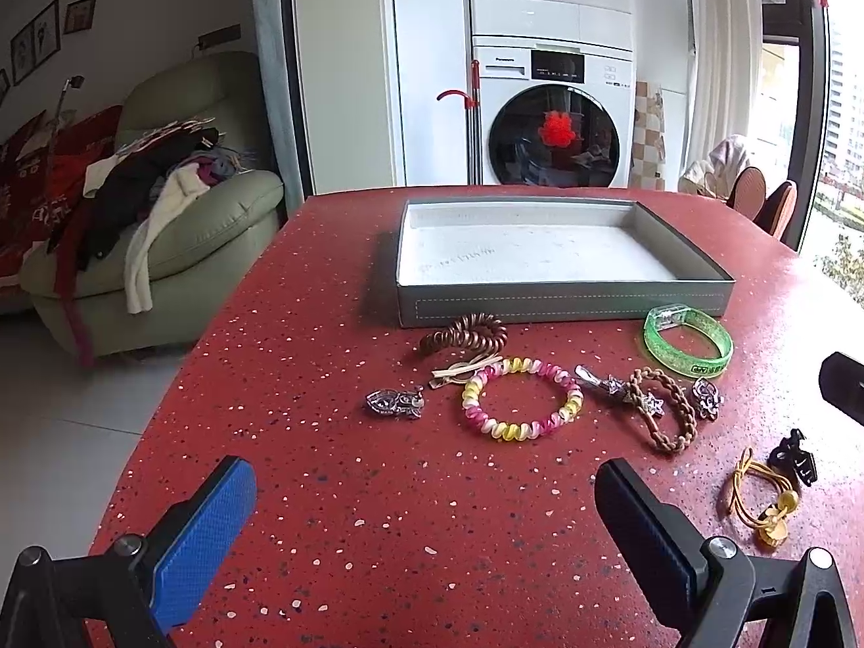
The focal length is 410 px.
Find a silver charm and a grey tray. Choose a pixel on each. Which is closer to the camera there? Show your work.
Silver charm: at (387, 402), depth ≈ 23.4 cm
Grey tray: at (508, 256), depth ≈ 38.2 cm
Comparison: 23.4 < 38.2
Closer: silver charm
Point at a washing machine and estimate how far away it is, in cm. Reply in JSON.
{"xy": [555, 102], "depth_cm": 119.4}
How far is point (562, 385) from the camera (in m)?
0.24
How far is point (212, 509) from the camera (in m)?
0.08
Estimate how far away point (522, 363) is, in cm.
25.4
